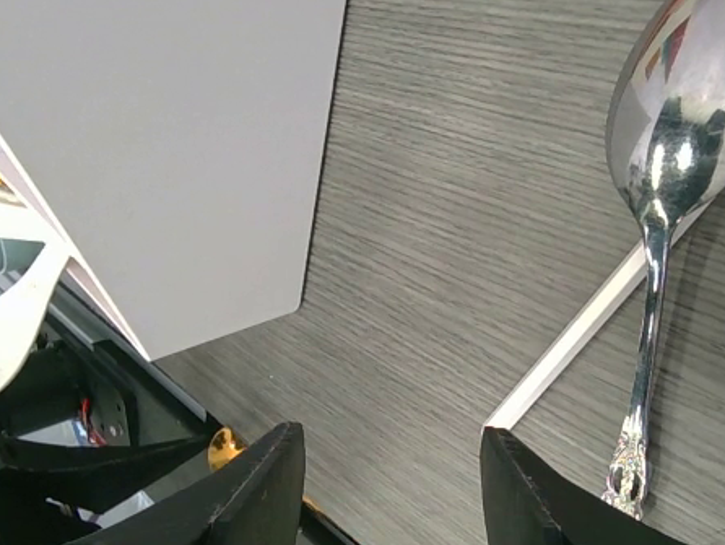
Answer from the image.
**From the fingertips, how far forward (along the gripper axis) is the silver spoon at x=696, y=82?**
5.1 centimeters

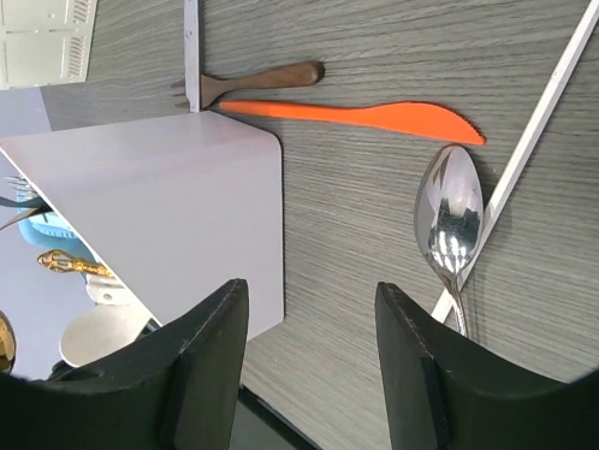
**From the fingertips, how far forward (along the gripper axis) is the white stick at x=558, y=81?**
5.5 centimeters

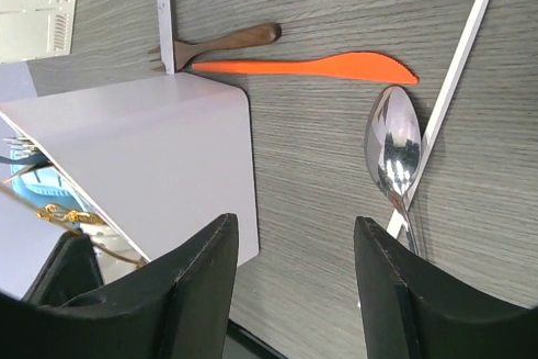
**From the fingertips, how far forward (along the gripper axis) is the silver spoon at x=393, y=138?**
6.4 centimeters

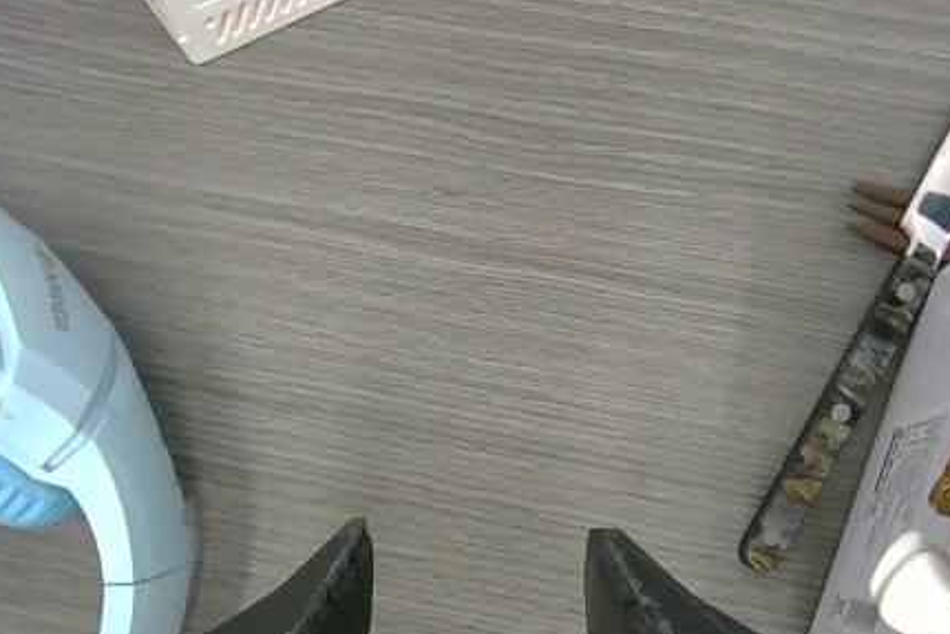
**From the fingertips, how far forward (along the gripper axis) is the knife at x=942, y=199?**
16.4 centimeters

